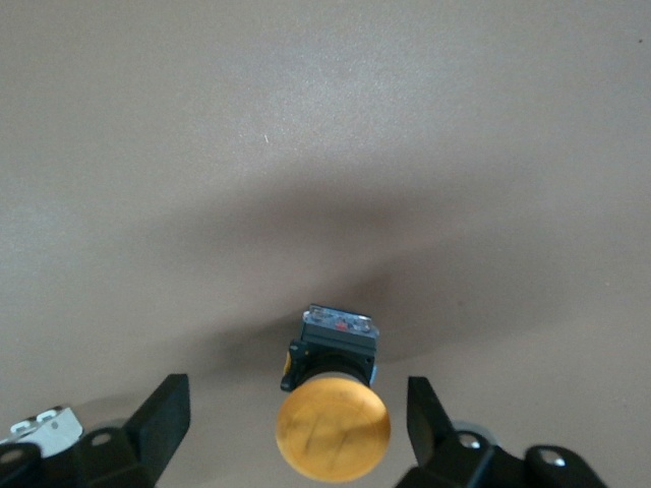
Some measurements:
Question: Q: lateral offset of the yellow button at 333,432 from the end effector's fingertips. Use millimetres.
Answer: right: 12

